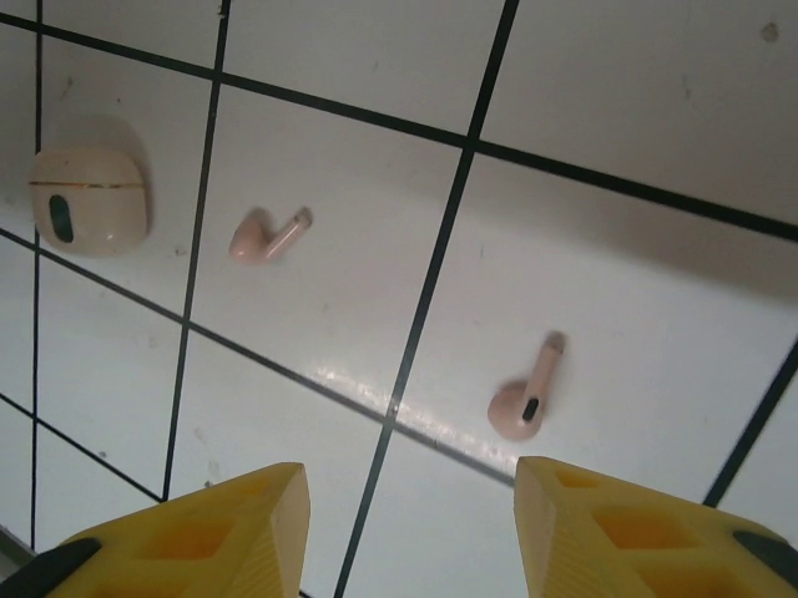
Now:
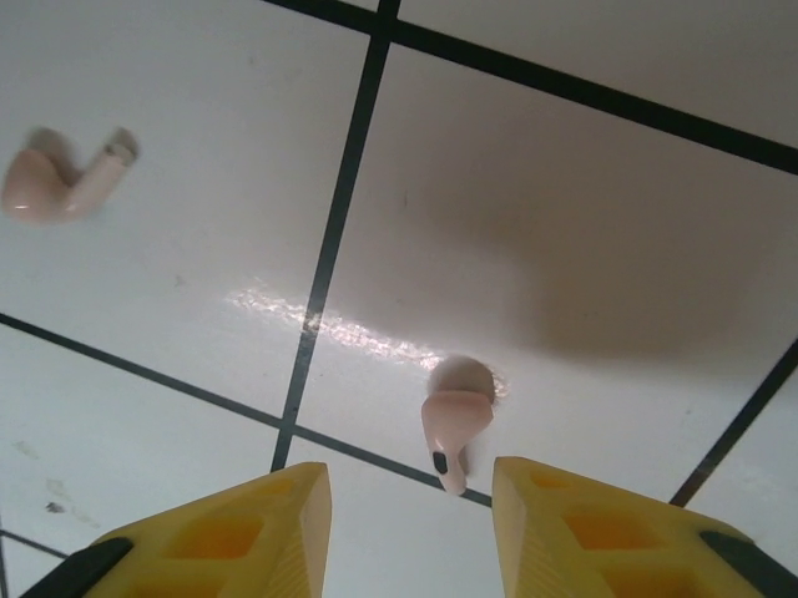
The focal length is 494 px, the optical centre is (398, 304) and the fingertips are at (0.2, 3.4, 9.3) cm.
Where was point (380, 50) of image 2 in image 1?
[468, 157]
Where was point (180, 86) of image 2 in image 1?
[343, 180]
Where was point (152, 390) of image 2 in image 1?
[298, 391]
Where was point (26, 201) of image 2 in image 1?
[243, 250]
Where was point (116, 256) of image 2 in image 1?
[289, 289]
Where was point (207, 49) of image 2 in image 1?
[362, 158]
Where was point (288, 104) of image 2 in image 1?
[408, 191]
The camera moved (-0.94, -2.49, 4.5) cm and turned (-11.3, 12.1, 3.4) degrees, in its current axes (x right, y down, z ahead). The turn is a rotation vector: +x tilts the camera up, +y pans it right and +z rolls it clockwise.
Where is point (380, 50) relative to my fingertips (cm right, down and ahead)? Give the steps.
In image 1: (468, 157)
Lens distortion: small
Without the rotation = (468, 157) rotated by (11.3, -12.1, -3.4) degrees = (352, 43)
Parallax in x = 352 − 380 = -28 px
Pixels from centre = 352 − 398 = -46 px
Depth = (focal length × move right − pixels from centre × move ahead) ÷ parallax = (494 × (-0.94) − (-46) × 4.5) ÷ (-28) = (-464.36 − (-207)) ÷ (-28) = -257.36 ÷ (-28) = 9.2 cm
Right of the camera = (x − centre x) × depth ÷ focal length = (380 − 398) × 9.2 ÷ 494 = -0.3 cm
Down from the camera = (y − centre y) × depth ÷ focal length = (50 − 304) × 9.2 ÷ 494 = -4.7 cm
From the fingertips = (right, down, depth) − fingertips = (-0.3, -4.7, 9.2) − (0.2, 3.4, 9.3) = (-0.5, -8.1, -0.1) cm
Would the fingertips close on that exact spot? no
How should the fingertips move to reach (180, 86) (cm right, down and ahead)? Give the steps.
In image 1: (343, 180)
Lens distortion: small
Without the rotation = (343, 180) rotated by (11.3, -12.1, -3.4) degrees = (213, 67)
Parallax in x = 213 − 180 = 33 px
Pixels from centre = 213 − 398 = -185 px
Depth = (focal length × move right − pixels from centre × move ahead) ÷ parallax = (494 × (-0.94) − (-185) × 4.5) ÷ 33 = (-464.36 − (-832.5)) ÷ 33 = 368.14 ÷ 33 = 11.2 cm
Right of the camera = (x − centre x) × depth ÷ focal length = (180 − 398) × 11.2 ÷ 494 = -4.9 cm
Down from the camera = (y − centre y) × depth ÷ focal length = (86 − 304) × 11.2 ÷ 494 = -4.9 cm
From the fingertips = (right, down, depth) − fingertips = (-4.9, -4.9, 11.2) − (0.2, 3.4, 9.3) = (-5.1, -8.3, 1.9) cm
Would the fingertips close on that exact spot? no
